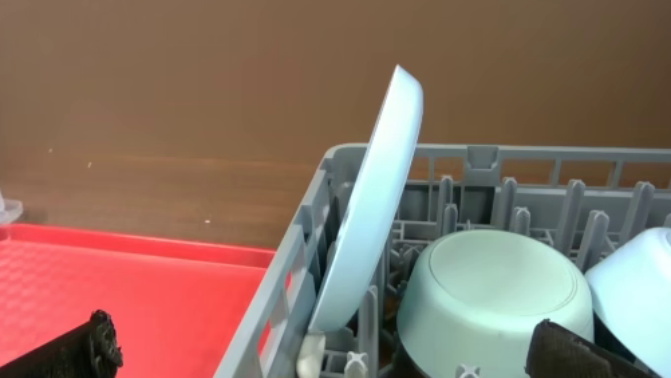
The depth of the rack at (539, 160) is 416mm.
Measured from the camera, pixel (631, 10) is 498mm away.
The camera depth at the plate at (374, 211) is 204mm.
From the viewpoint of this photo, pixel (241, 52) is 619mm away.
The range from the camera to pixel (222, 114) is 668mm.
Seen from the camera, pixel (364, 220) lies at a depth of 205mm.
The camera's distance to pixel (300, 341) comes out to 299mm.
The distance between the lens and pixel (54, 310) is 382mm.
